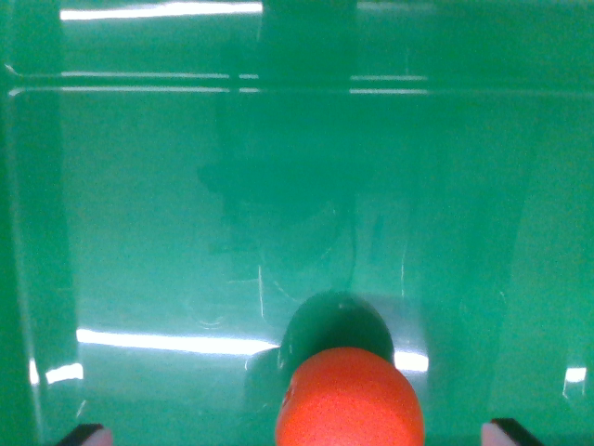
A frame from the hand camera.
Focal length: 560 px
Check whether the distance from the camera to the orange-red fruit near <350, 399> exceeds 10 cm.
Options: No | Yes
Yes
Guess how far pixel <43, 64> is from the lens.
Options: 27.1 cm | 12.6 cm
27.1 cm
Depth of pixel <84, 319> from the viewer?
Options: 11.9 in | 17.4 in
11.9 in
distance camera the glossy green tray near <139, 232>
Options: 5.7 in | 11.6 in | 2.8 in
11.6 in
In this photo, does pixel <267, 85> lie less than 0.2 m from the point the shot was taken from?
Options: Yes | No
No
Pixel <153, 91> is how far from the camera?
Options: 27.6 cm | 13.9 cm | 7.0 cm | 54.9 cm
27.6 cm
